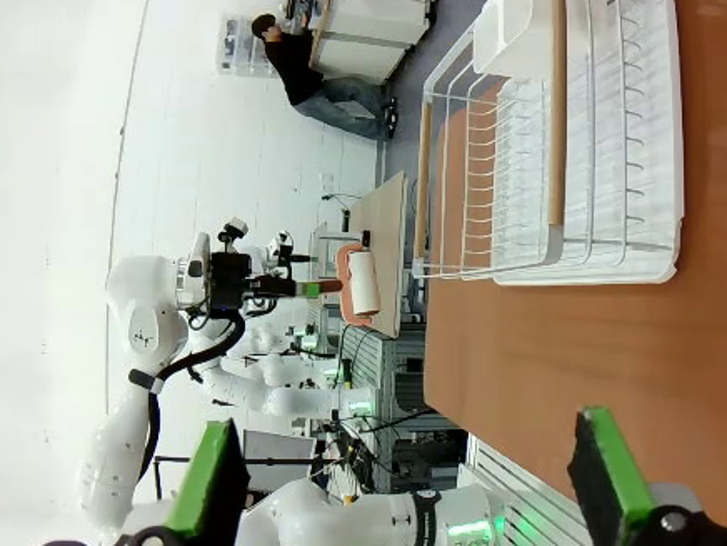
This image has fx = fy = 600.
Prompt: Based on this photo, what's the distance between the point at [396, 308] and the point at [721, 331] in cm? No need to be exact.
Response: About 149 cm, straight-line.

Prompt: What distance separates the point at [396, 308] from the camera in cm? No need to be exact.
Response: It's about 193 cm away.

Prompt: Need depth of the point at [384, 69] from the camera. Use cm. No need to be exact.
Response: Maybe 409 cm.

